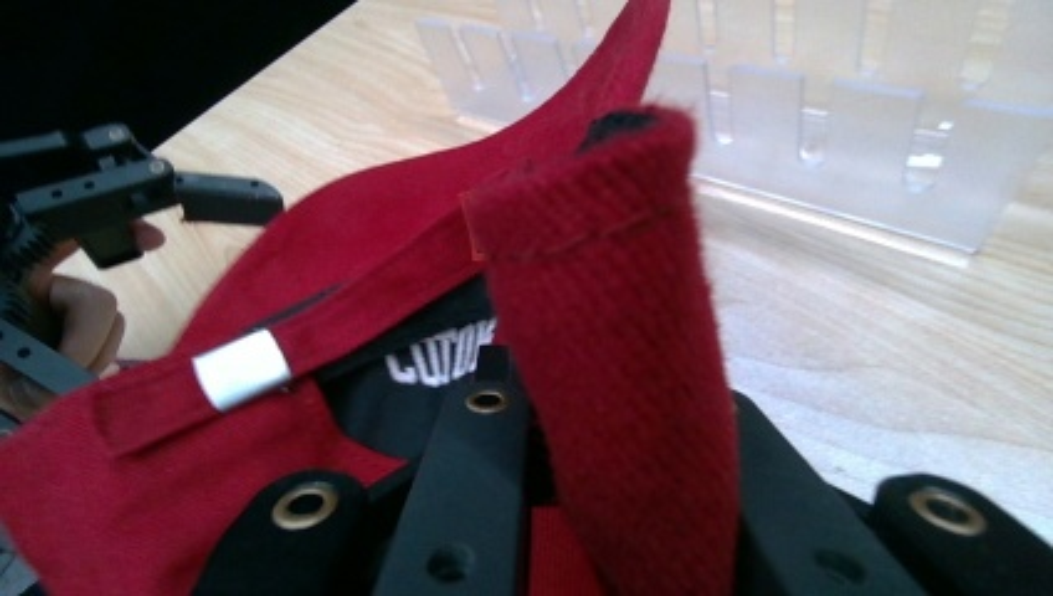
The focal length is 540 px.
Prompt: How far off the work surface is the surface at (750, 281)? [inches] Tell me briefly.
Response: It's 0 in up.

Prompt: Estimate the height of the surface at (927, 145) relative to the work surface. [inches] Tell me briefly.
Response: It's 2 in up.

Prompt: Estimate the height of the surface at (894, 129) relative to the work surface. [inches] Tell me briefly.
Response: It's 2 in up.

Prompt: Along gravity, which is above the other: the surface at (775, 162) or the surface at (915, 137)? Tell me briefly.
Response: The surface at (915, 137) is higher.

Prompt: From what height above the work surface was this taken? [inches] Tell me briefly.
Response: It's 8 in up.

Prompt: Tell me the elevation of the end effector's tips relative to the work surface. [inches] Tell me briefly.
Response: The drop is 4 in.

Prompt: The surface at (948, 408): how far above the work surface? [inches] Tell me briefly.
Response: It's 0 in up.

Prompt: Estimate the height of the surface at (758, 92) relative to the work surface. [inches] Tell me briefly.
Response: Its height is 2 in.

